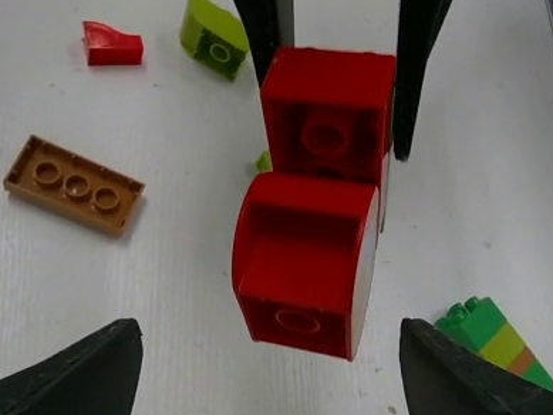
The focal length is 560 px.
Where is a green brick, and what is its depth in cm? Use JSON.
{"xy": [213, 36], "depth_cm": 33.7}
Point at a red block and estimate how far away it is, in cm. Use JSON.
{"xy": [307, 230], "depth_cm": 14.4}
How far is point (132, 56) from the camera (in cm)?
33.1
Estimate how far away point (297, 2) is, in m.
0.40
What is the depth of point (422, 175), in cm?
39.4
